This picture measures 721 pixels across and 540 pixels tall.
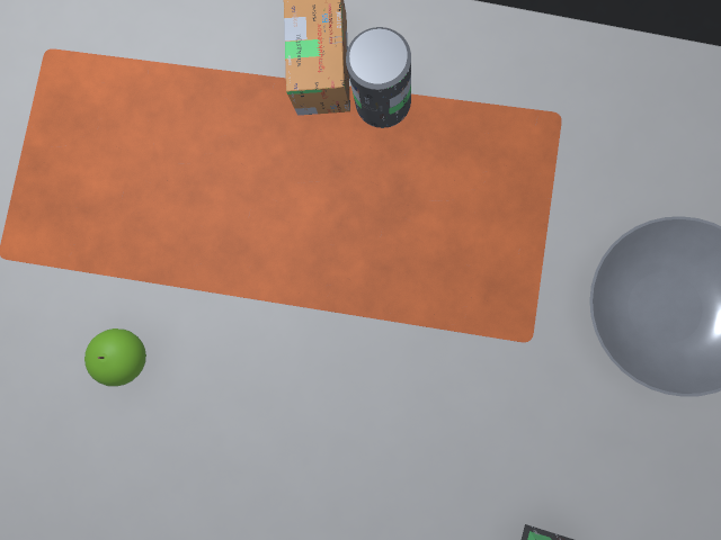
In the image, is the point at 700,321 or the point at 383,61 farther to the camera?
the point at 700,321

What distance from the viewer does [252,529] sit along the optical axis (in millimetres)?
716

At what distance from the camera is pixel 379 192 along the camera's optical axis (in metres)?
0.751

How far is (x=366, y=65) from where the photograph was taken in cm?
64.3

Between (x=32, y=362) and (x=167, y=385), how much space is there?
0.547 feet

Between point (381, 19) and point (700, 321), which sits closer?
point (700, 321)

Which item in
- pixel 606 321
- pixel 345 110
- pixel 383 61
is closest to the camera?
pixel 383 61

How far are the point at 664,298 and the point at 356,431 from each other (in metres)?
0.371

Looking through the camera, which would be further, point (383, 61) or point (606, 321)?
point (606, 321)

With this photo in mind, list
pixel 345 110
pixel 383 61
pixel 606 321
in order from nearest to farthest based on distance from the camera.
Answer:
pixel 383 61
pixel 606 321
pixel 345 110

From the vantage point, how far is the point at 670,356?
2.290 ft

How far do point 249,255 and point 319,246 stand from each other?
8.3cm

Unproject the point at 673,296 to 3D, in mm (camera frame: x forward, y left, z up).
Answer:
(708, -345, -29)

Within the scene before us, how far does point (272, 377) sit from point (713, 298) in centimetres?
49.7

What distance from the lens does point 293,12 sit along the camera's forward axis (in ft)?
2.322

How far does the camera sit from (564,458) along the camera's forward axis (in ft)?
2.297

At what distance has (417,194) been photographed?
74.7 cm

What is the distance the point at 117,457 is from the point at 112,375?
0.111m

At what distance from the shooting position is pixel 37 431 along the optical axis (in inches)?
29.46

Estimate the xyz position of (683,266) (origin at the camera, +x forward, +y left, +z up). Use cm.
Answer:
(71.0, -35.7, 0.4)

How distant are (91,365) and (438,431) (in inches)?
15.19

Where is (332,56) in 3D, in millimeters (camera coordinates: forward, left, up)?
(698, 30, 232)

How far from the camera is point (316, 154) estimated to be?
762 millimetres
